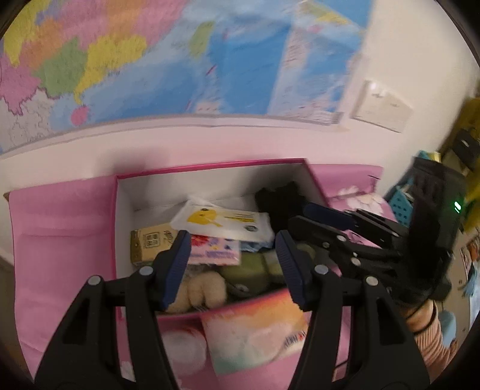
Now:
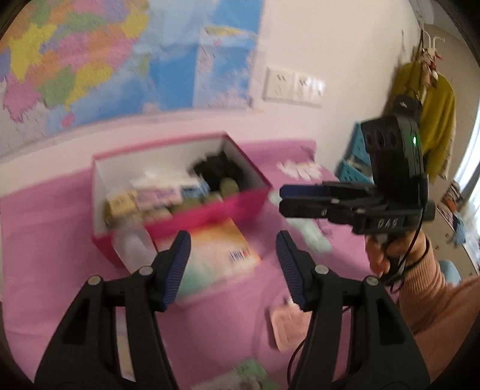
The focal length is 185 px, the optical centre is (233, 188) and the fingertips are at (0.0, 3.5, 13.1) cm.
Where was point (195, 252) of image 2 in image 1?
[248, 333]
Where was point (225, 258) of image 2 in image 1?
[280, 343]
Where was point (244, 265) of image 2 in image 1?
[296, 347]
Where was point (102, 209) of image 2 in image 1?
[128, 243]
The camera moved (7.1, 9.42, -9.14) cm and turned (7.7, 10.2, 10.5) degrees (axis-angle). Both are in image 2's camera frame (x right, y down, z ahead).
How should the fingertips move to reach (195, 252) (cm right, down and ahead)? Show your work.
In image 1: (248, 333)
Lens distortion: too large to triangulate
Estimated depth ≈ 22.7 cm
Right of the camera ≈ -4.9 cm
Down from the camera ≈ 8.3 cm
From the fingertips = (right, down, depth) − fingertips = (-4.9, 8.3, 22.7) − (0.0, 3.5, 13.1) = (-4.9, 4.8, 9.6) cm
Between the fingers? no
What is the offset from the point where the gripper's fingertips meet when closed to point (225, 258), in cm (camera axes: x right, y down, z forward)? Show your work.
In image 1: (280, 343)
Lens distortion: too large to triangulate
Estimated depth ≈ 22.8 cm
Right of the camera ≈ -0.9 cm
Down from the camera ≈ 9.1 cm
From the fingertips = (right, down, depth) − fingertips = (-0.9, 9.1, 22.8) − (0.0, 3.5, 13.1) = (-0.9, 5.6, 9.7) cm
Between the fingers? no
